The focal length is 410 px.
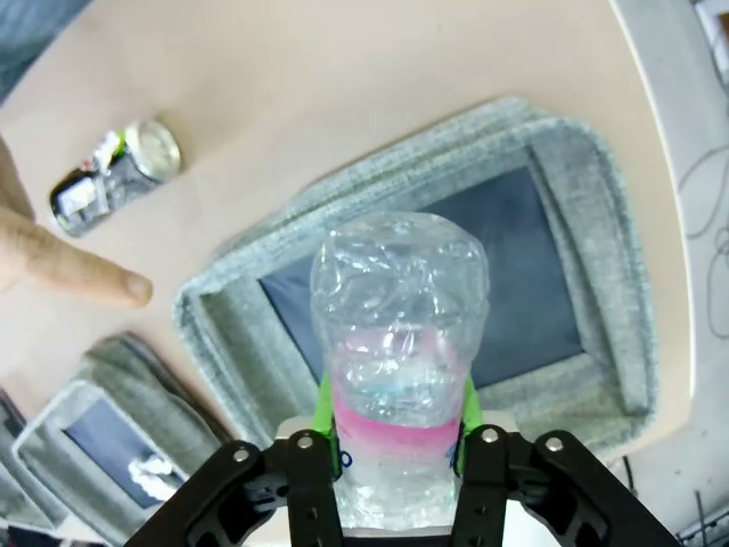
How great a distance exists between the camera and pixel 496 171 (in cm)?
24.6

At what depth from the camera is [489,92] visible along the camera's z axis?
0.796 ft

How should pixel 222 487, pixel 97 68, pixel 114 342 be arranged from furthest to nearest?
pixel 114 342
pixel 97 68
pixel 222 487

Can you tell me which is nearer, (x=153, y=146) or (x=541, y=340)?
(x=153, y=146)

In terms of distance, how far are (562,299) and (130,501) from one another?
573 millimetres

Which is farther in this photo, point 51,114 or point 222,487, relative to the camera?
point 51,114

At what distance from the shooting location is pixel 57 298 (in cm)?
34.1

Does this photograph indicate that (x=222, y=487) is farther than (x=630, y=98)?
No

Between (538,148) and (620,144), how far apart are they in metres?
0.092

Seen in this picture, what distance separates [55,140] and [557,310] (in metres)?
0.442

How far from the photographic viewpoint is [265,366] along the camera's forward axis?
0.314 metres

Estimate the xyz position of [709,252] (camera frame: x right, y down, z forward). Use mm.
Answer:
(1106, -100, 1022)

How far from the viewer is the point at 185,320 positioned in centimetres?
25.2

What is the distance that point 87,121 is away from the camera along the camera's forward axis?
27.3cm

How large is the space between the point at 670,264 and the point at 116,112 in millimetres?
456

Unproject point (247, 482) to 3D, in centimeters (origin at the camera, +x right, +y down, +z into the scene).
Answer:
(-3.0, 4.9, 9.1)

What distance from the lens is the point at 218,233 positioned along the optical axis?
298 millimetres

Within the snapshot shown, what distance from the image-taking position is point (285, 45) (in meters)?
0.244

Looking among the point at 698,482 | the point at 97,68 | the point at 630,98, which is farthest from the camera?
the point at 698,482

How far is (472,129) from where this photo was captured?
0.695 ft

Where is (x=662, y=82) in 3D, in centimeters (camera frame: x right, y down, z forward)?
(82.3, -56.2, 85.5)

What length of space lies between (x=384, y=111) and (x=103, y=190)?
8.10 inches

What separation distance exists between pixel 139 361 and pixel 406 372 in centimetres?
31.8
